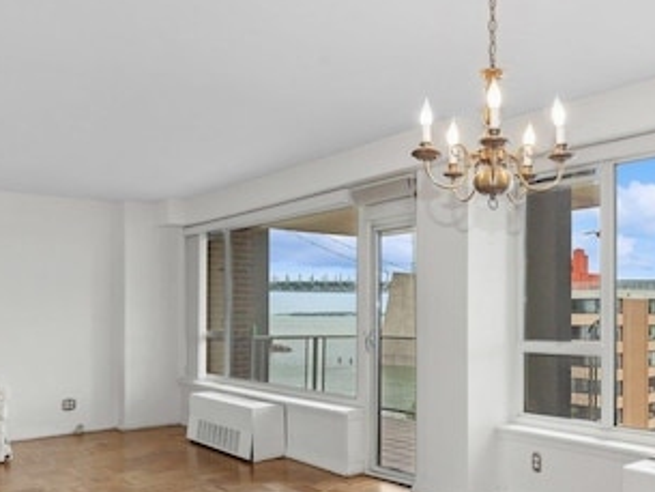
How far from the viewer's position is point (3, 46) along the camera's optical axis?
3.47m

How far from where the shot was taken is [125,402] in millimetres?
7608

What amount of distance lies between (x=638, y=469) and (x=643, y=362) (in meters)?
0.73

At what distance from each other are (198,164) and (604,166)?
338cm

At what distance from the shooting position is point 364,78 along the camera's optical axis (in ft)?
12.0

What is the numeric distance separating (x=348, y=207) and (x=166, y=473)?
258cm

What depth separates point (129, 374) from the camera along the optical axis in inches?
302

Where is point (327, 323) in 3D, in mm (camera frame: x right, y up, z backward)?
(24, -700, -6082)

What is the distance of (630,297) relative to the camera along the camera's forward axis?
3767mm

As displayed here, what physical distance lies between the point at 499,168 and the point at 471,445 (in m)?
2.59

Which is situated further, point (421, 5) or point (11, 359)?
point (11, 359)

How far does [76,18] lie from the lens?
3093mm

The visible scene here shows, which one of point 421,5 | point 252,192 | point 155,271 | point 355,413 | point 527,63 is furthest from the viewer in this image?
point 155,271

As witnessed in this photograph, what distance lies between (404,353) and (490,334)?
0.98 metres

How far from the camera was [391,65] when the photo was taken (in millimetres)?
3463

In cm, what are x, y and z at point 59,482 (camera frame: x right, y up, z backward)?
(-198, -179, -533)

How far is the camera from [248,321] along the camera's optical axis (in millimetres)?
7186

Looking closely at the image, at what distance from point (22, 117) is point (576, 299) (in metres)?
3.65

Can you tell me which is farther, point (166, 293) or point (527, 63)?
point (166, 293)

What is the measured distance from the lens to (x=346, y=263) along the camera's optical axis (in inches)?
229

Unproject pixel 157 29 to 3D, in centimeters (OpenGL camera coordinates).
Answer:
(-70, 92, -316)

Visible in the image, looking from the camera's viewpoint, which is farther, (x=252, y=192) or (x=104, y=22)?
(x=252, y=192)

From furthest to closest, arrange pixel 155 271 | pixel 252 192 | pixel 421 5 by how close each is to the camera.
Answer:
pixel 155 271 > pixel 252 192 > pixel 421 5
